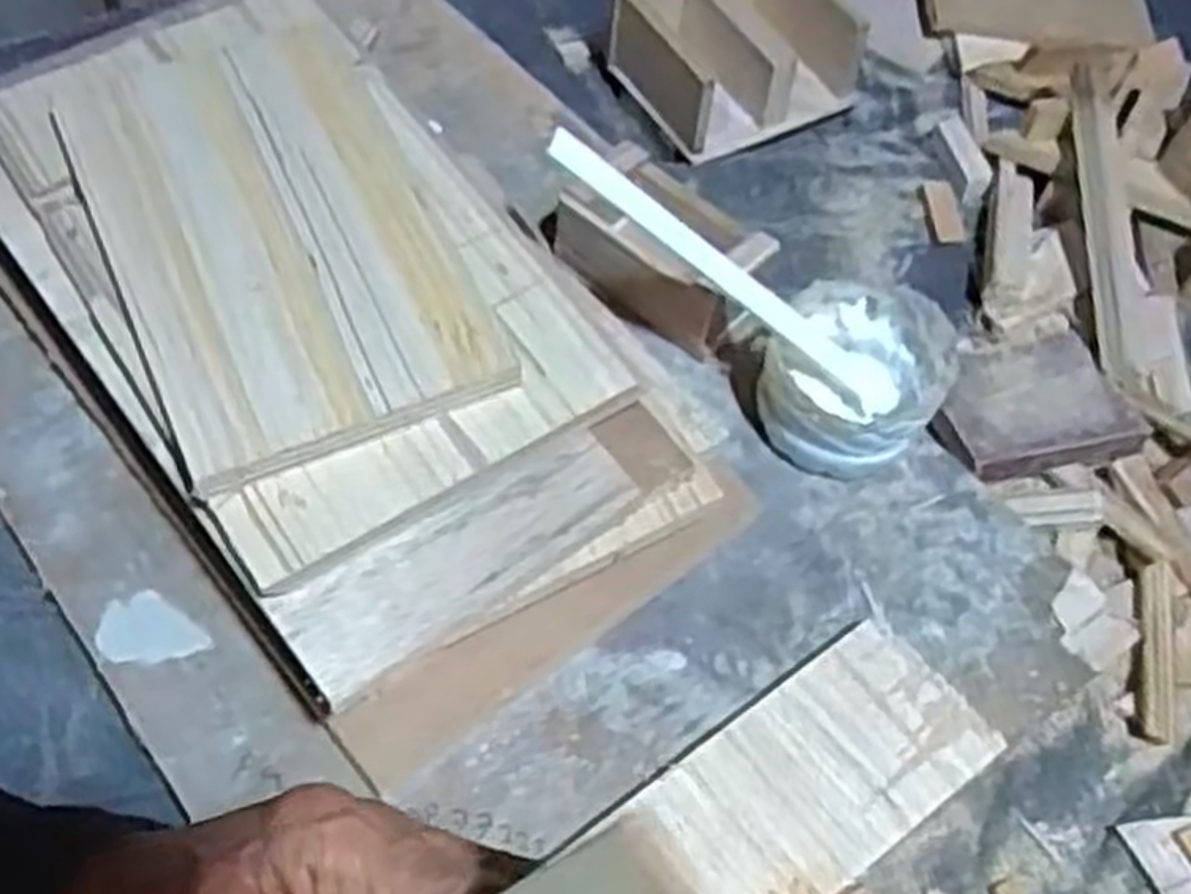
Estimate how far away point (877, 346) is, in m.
0.577
